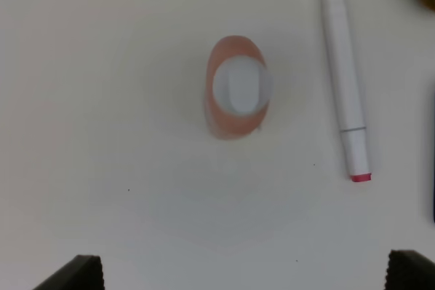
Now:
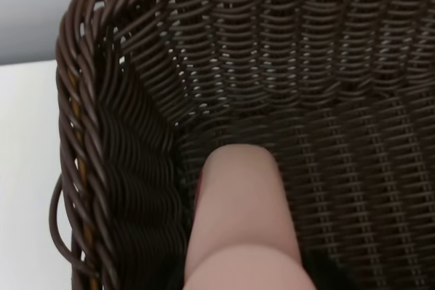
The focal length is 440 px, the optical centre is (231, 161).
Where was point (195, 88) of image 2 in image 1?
out of view
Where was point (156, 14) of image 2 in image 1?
out of view
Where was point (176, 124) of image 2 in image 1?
out of view
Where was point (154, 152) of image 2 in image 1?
out of view
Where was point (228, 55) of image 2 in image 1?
out of view
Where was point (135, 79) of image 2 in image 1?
out of view
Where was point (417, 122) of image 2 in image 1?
out of view
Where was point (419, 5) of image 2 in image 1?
out of view
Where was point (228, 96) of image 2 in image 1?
out of view
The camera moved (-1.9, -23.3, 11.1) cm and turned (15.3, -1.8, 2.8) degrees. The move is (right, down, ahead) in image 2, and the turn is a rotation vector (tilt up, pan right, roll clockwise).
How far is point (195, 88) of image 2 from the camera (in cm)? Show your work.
Match in image 1: out of view, so can't triangulate
Estimated depth ≈ 24.2 cm
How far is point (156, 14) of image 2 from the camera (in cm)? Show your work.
Match in image 1: out of view, so can't triangulate
Estimated depth ≈ 19.2 cm
